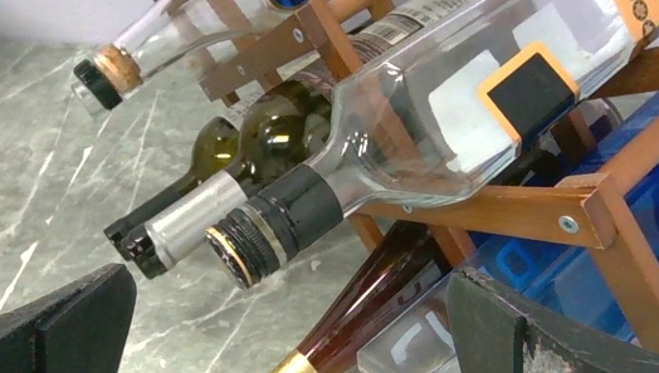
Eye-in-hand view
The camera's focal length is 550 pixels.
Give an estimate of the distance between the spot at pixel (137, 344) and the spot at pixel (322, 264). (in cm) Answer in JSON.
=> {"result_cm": 15.9}
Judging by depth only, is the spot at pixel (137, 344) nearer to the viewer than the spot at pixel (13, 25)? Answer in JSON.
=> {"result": true}
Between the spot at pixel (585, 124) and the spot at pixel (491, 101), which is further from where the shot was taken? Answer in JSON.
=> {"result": "spot at pixel (585, 124)"}
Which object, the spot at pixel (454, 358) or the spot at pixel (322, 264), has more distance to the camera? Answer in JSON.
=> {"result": "spot at pixel (322, 264)"}
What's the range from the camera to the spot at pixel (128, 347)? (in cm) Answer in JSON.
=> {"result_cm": 41.6}
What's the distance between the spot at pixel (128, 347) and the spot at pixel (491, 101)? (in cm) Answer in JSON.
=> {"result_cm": 33.7}
